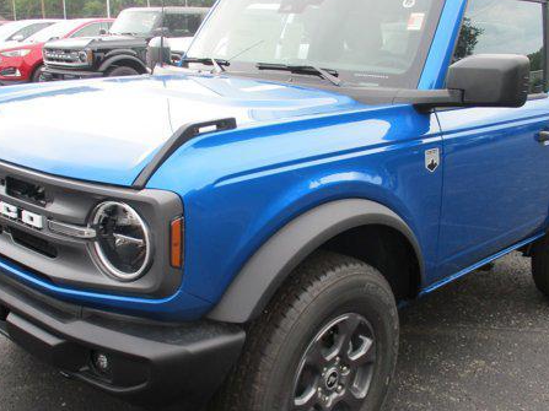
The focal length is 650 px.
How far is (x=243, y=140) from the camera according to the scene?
204cm

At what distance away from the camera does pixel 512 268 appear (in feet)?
15.8

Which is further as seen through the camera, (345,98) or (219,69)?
(219,69)

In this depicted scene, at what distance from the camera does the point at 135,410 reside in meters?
2.85

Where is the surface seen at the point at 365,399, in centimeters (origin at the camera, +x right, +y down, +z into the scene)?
(35, 76, 252)

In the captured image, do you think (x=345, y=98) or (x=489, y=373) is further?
(x=489, y=373)

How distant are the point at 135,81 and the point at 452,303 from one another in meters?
2.37

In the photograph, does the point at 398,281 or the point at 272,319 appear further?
the point at 398,281

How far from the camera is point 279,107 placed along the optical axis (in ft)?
8.04

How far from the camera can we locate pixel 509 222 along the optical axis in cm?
332

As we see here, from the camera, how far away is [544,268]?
157 inches

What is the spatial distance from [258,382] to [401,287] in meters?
1.04

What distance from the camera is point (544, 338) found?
3.67 meters

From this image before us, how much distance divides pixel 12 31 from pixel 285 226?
53.8 feet

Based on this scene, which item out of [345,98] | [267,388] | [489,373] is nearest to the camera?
[267,388]

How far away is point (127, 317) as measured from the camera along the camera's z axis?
1.92 m

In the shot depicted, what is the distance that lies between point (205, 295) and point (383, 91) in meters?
1.26

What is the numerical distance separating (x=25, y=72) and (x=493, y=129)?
12.4 m

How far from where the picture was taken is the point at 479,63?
2450 mm

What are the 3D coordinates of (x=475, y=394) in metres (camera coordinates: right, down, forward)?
(0.95, 0.89, 3.06)

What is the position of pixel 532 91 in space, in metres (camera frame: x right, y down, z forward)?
(1.33, -0.59, 3.44)

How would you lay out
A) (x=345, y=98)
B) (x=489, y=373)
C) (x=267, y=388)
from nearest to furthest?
(x=267, y=388)
(x=345, y=98)
(x=489, y=373)

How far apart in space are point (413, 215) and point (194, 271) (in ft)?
3.57
